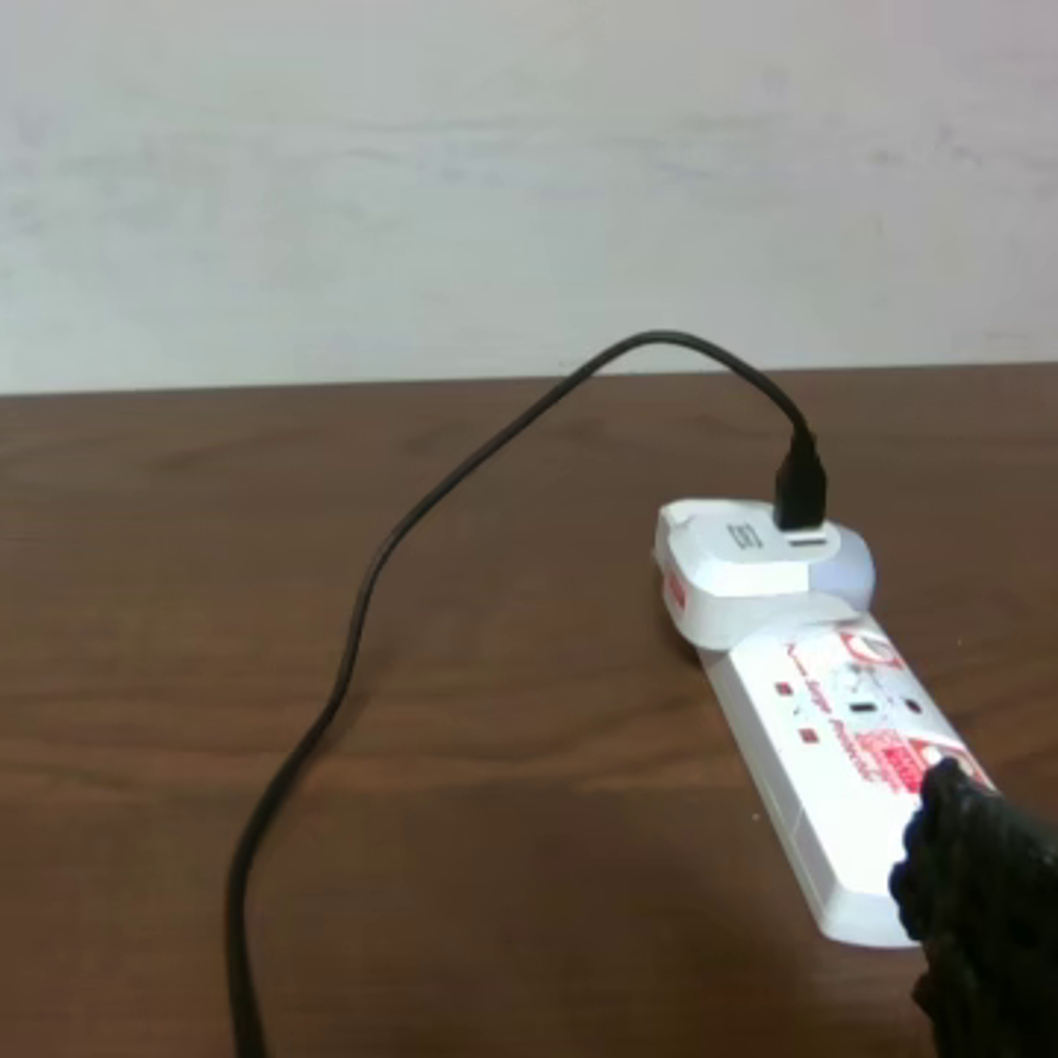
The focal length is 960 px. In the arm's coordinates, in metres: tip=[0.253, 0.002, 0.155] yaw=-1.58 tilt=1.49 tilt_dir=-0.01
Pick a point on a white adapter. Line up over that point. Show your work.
White adapter: pixel (844, 733)
Where the gripper would land: below the picture
Error right in the picture ≈ 0.130 m
Error up in the picture ≈ 0.166 m
Picture right, in the arm's axes = (cos(yaw), sin(yaw)) = (cos(-1.58), sin(-1.58)) = (-0.009, -1.000)
Picture up, in the arm's axes = (-sin(yaw), cos(yaw)) = (1.000, -0.009)
Move = error right × picture right + error up × picture up = 0.130 × (-0.009, -1.000) + 0.166 × (1.000, -0.009) = (0.165, -0.131) m
New position = tip + move = (0.253, 0.002) + (0.165, -0.131) = (0.418, -0.129) m
Distance to move = √(0.165² + (-0.131)²) = 0.211 m
Lined up before moving (within 0.02 m)? 0.211 ≥ 0.02, so no
